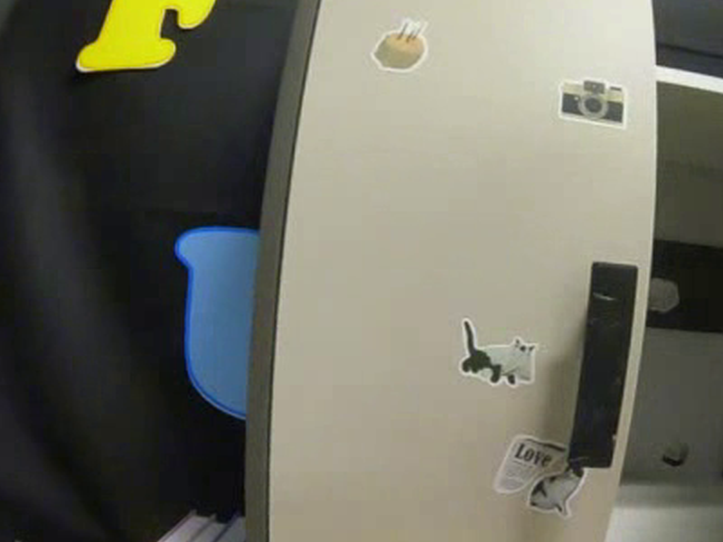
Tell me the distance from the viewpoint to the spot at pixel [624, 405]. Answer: I'd estimate 14.0 inches.
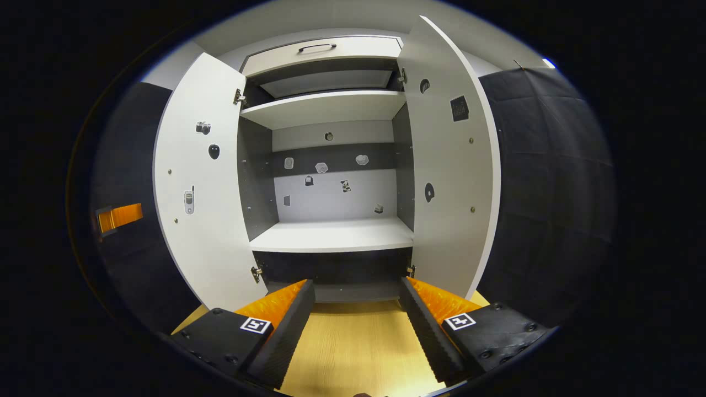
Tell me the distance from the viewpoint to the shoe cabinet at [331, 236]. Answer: I'd estimate 21.0 inches.
